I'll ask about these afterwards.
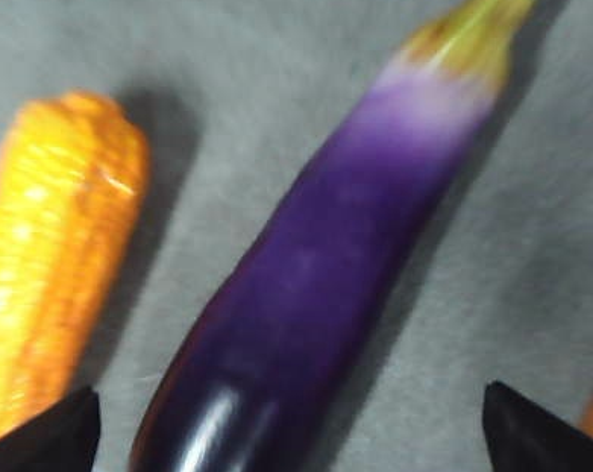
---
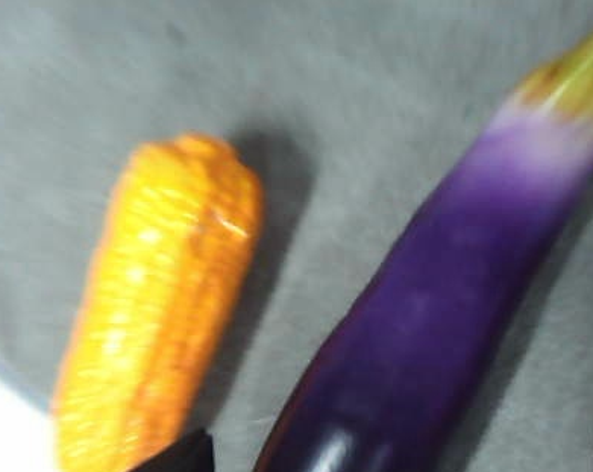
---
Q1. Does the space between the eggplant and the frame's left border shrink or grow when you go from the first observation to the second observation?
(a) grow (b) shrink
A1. (a)

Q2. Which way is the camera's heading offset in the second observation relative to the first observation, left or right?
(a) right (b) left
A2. (b)

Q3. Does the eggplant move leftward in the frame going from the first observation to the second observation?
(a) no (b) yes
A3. (a)

